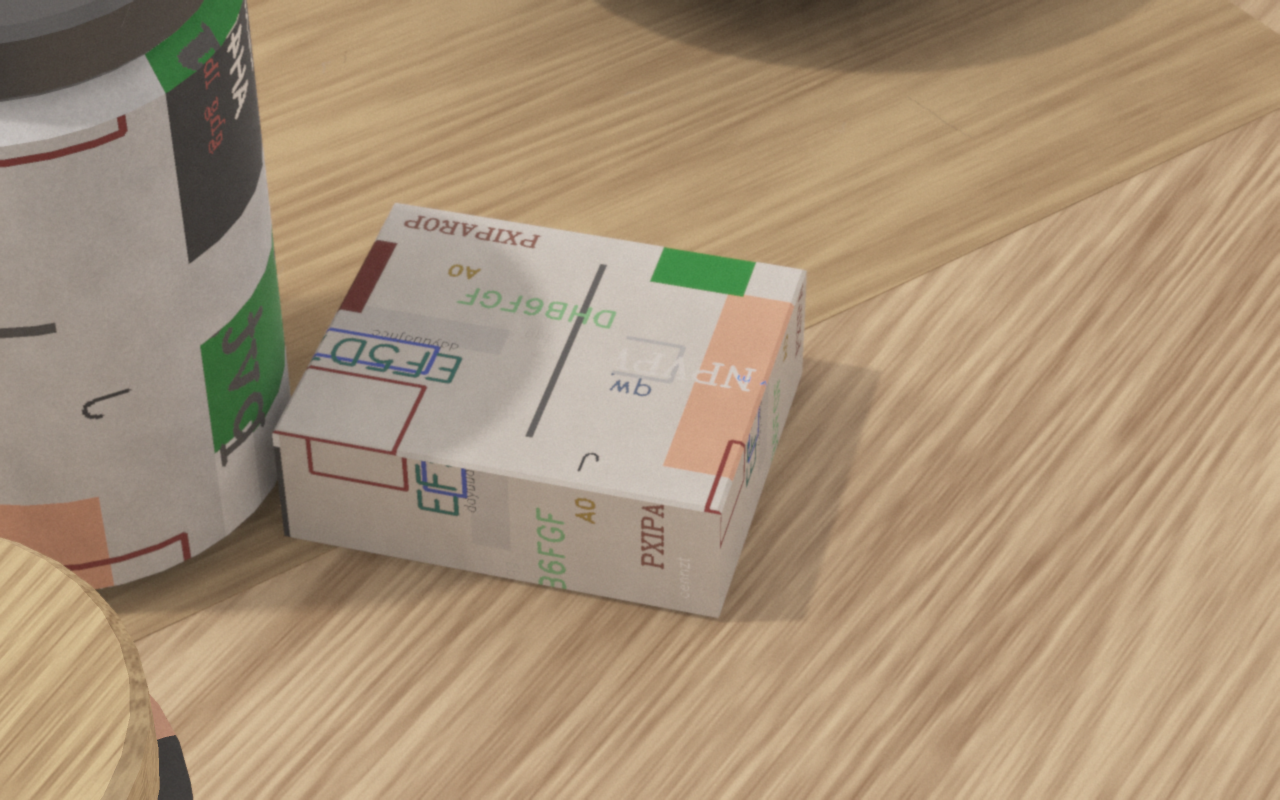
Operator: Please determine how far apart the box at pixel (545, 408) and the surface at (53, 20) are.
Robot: Looks like 13.0 cm.
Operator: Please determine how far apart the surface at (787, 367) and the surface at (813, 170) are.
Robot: Looks like 8.9 cm.
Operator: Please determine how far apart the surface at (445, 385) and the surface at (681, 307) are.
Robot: Looks like 5.2 cm.
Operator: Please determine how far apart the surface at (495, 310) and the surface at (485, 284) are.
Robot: Looks like 0.9 cm.
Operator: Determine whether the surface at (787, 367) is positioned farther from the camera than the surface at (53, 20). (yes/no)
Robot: Yes.
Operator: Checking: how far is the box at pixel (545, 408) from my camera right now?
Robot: Maybe 56.5 cm.
